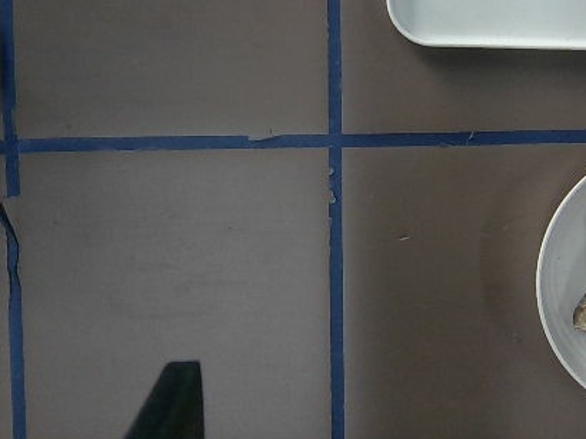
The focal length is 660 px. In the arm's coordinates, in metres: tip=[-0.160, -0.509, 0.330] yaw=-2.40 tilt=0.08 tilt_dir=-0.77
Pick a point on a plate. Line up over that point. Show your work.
Plate: at (582, 226)
Going straight down, the gripper lands at: (366, 203)
Offset right in the image: about 0.159 m
Offset up in the image: about -0.017 m
Image right, in the arm's axes = (cos(yaw), sin(yaw)) = (cos(-2.40), sin(-2.40)) = (-0.737, -0.675)
Image up, in the arm's axes = (-sin(yaw), cos(yaw)) = (0.675, -0.737)
Move = offset right * image right + offset up * image up = 0.159 * (-0.737, -0.675) + (-0.017) * (0.675, -0.737) = (-0.129, -0.095) m
New position = tip + move = (-0.160, -0.509) + (-0.129, -0.095) = (-0.289, -0.604) m
Distance to move = sqrt((-0.129)^2 + (-0.095)^2) = 0.160 m
Lined up before moving (within 0.02 m)? 0.160 >= 0.02, so no
